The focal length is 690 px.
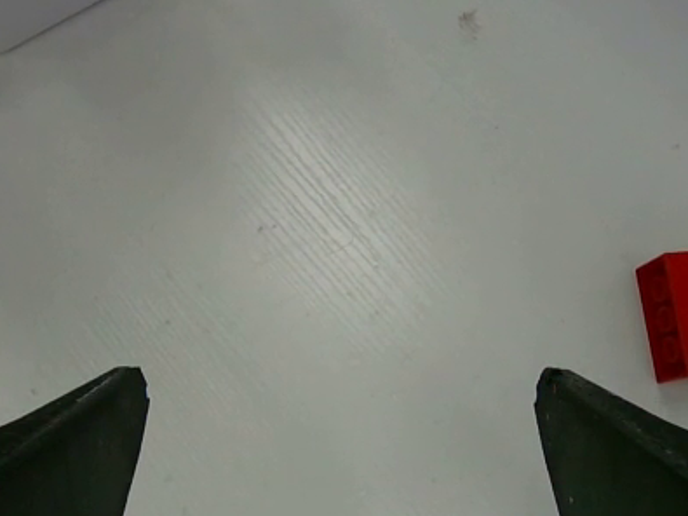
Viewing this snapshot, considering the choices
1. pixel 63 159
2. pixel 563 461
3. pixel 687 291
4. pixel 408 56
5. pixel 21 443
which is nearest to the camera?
pixel 21 443

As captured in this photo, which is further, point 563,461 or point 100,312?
point 100,312

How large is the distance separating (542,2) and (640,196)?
0.433 ft

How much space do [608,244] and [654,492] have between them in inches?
12.11

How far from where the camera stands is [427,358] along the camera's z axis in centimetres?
35.2

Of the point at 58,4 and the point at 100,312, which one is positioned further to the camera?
the point at 58,4

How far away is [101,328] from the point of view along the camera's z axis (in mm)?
343

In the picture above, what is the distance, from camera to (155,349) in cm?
34.2

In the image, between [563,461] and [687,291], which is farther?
[687,291]

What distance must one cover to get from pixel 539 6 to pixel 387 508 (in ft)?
0.99

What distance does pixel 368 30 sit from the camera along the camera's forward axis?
1.329ft

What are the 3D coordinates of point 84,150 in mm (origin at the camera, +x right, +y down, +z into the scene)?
(-140, -58, 370)

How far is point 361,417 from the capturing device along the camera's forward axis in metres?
0.34

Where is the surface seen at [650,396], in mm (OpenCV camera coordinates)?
(160, 72, 355)

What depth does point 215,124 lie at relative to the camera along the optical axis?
0.38 meters

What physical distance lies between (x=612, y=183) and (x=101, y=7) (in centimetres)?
30.7

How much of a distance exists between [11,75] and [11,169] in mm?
57

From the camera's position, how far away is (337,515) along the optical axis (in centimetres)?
32.6

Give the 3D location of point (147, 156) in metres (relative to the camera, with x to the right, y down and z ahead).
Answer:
(-0.106, -0.055, 0.372)

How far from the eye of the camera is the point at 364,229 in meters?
0.37

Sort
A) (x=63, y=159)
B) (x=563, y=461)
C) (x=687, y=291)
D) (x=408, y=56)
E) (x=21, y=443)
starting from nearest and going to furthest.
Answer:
1. (x=21, y=443)
2. (x=563, y=461)
3. (x=687, y=291)
4. (x=63, y=159)
5. (x=408, y=56)

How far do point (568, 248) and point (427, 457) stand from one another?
0.450 feet

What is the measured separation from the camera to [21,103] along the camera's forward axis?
37.5 cm
